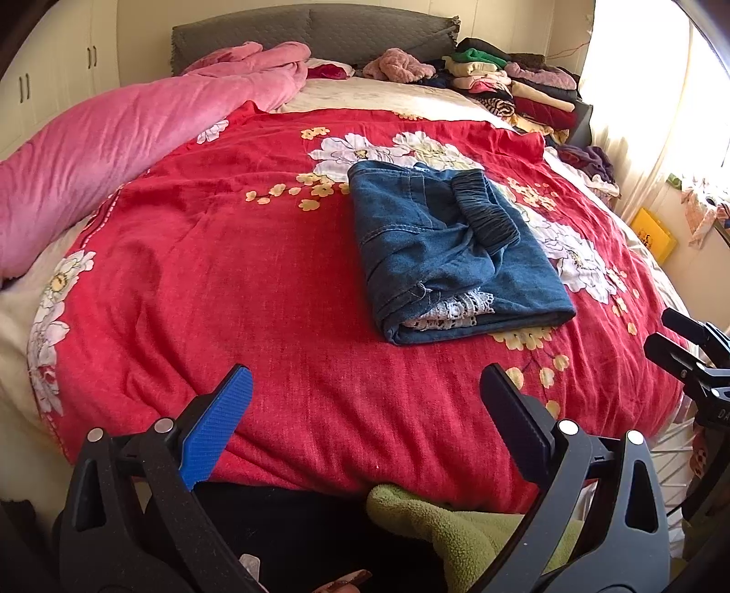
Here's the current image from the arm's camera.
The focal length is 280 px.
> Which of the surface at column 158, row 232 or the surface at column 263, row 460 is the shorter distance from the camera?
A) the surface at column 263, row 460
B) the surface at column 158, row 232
A) the surface at column 263, row 460
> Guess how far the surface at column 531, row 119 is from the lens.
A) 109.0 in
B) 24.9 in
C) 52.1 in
C) 52.1 in
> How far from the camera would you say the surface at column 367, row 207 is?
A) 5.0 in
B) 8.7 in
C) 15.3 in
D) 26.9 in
B) 8.7 in
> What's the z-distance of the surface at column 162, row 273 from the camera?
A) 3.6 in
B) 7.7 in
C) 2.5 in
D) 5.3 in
B) 7.7 in
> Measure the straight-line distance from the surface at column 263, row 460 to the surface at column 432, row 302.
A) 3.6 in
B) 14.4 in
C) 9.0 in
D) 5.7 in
D) 5.7 in
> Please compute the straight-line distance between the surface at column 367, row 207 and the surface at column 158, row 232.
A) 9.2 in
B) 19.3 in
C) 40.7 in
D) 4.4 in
A) 9.2 in
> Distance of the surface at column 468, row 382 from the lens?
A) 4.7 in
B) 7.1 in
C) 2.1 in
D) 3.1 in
B) 7.1 in
